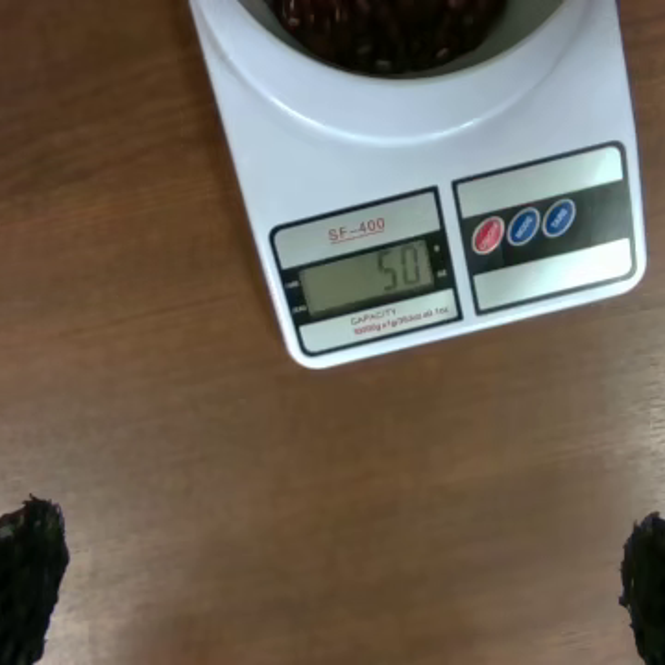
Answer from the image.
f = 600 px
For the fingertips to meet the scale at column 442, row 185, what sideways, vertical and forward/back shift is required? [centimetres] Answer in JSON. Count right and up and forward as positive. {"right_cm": 3.4, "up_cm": 2.1, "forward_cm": 16.4}
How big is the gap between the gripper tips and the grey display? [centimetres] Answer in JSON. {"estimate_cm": 15.8}
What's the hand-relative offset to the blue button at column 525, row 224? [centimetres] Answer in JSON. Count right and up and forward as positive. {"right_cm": 6.8, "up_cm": 0.6, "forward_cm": 16.3}
